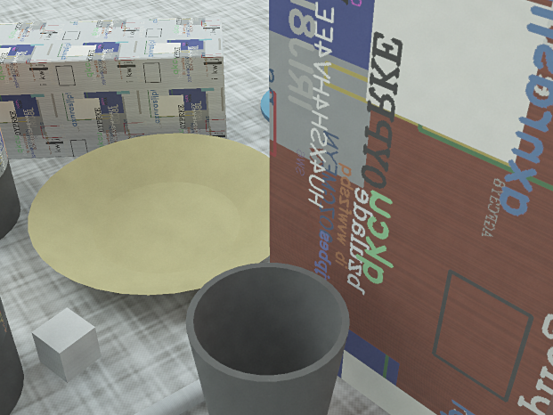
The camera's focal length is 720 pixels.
### Tell me how far into the scene the spot at pixel (492, 297) sits, measured from the camera.
[A] 27 cm
[B] 45 cm
A

### Where along the depth axis is the spot at pixel (97, 205), counting from the camera?
[A] 49 cm
[B] 17 cm
[C] 10 cm
[D] 29 cm
A

### What depth would a depth sensor at the camera report for the spot at pixel (114, 216)?
[A] 48 cm
[B] 82 cm
A

### How far are the block near (67, 345) and the plate near (155, 214) from each other?
[A] 4 cm
[B] 9 cm
[C] 14 cm
[D] 6 cm
C

### Distance of the block near (67, 345) from the lens?
[A] 25 cm
[B] 36 cm
B

### Which is closer: the spot at pixel (515, 215), the spot at pixel (178, 209)?
[A] the spot at pixel (515, 215)
[B] the spot at pixel (178, 209)
A

### How much distance separates the camera from the plate near (155, 214)?
[A] 48 cm
[B] 22 cm
A

### what is distance between the spot at pixel (114, 216) and the spot at pixel (269, 317)
[A] 36 cm
[B] 19 cm
B

